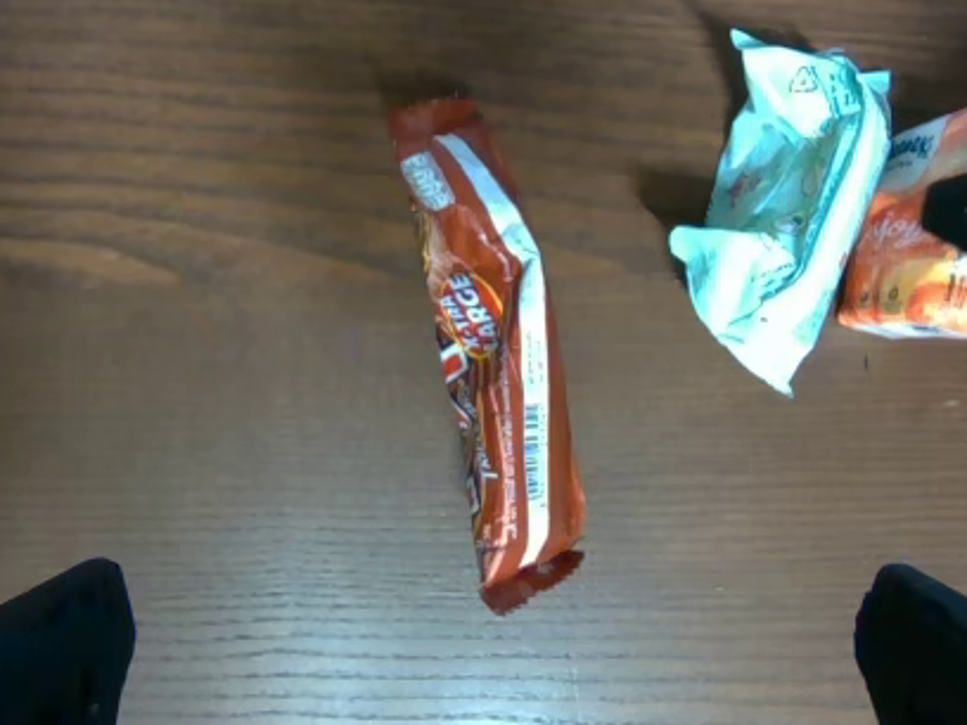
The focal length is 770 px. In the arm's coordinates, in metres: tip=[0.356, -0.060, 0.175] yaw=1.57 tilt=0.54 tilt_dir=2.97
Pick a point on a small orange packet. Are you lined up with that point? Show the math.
Small orange packet: at (923, 290)
Where the gripper would land: (432, 467)
Error right in the picture ≈ 0.156 m
Error up in the picture ≈ 0.062 m
Picture right, in the arm's axes = (cos(yaw), sin(yaw)) = (cos(1.57), sin(1.57)) = (0.001, 1.000)
Picture up, in the arm's axes = (-sin(yaw), cos(yaw)) = (-1.000, 0.001)
Move = error right * picture right + error up * picture up = 0.156 * (0.001, 1.000) + 0.062 * (-1.000, 0.001) = (-0.062, 0.156) m
New position = tip + move = (0.356, -0.060) + (-0.062, 0.156) = (0.294, 0.096) m
Length of the move = sqrt((-0.062)^2 + 0.156^2) = 0.168 m
Lined up (within 0.02 m)? 0.168 >= 0.02, so no
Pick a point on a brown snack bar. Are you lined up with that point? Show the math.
Brown snack bar: at (487, 280)
Where the gripper would land: (432, 467)
Error right in the picture ≈ 0.016 m
Error up in the picture ≈ 0.064 m
Picture right, in the arm's axes = (cos(yaw), sin(yaw)) = (cos(1.57), sin(1.57)) = (0.001, 1.000)
Picture up, in the arm's axes = (-sin(yaw), cos(yaw)) = (-1.000, 0.001)
Move = error right * picture right + error up * picture up = 0.016 * (0.001, 1.000) + 0.064 * (-1.000, 0.001) = (-0.064, 0.016) m
New position = tip + move = (0.356, -0.060) + (-0.064, 0.016) = (0.292, -0.044) m
Length of the move = sqrt((-0.064)^2 + 0.016^2) = 0.066 m
Lined up (within 0.02 m)? 0.066 >= 0.02, so no
